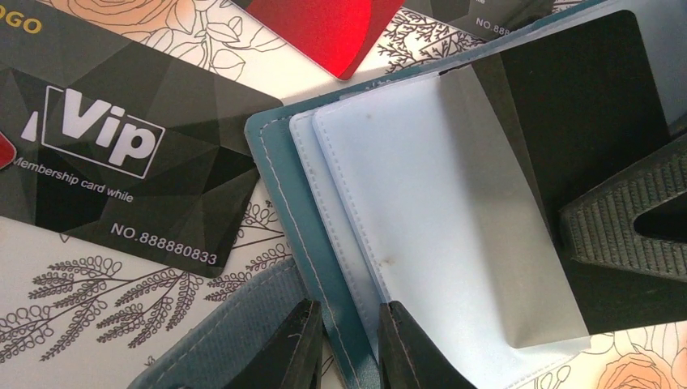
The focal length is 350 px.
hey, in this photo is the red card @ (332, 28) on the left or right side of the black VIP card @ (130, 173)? right
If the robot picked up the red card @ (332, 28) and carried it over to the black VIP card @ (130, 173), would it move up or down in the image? down
